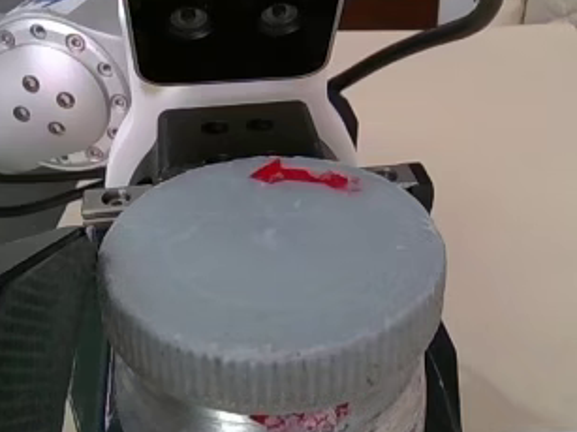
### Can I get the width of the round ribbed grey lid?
4.1 centimetres

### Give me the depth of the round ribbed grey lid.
Roughly 8.9 centimetres.

